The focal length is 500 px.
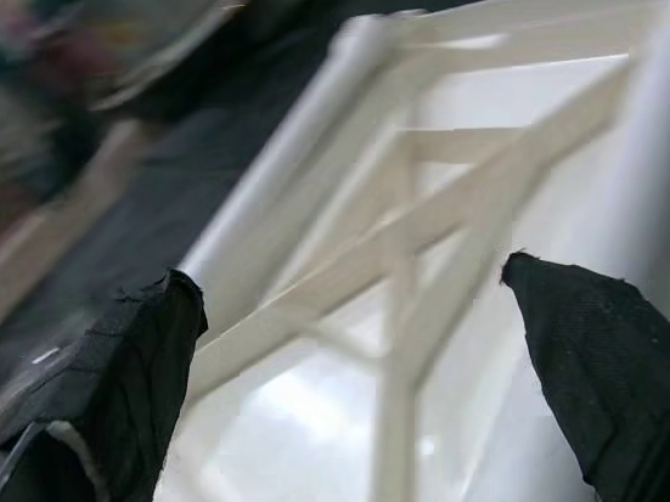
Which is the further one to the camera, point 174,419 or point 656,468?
point 174,419

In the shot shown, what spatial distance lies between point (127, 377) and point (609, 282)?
0.077 metres

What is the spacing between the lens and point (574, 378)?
82mm

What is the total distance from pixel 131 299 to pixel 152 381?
0.59 inches

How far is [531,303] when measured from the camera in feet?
0.316

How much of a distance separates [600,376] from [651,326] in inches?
0.43

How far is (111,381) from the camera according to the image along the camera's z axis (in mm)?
66

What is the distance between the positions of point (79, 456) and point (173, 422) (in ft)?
0.086

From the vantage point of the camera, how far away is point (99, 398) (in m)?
0.063

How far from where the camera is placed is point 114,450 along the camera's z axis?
6.7 centimetres

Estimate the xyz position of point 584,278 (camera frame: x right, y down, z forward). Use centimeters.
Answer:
(4.2, 0.5, 8.5)

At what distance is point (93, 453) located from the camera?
6.2 cm

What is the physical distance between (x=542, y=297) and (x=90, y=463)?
0.078m

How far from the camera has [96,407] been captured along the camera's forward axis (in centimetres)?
6.2

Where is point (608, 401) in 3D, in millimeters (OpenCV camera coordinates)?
(40, 22, 74)

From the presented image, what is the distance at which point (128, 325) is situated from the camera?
7.4 centimetres

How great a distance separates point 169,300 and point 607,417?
0.073 meters

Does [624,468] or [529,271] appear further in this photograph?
[529,271]

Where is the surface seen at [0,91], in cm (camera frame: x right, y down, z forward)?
(-62.1, -29.6, 88.7)

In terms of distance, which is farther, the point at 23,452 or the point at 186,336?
the point at 186,336

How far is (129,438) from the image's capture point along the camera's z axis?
0.232 feet
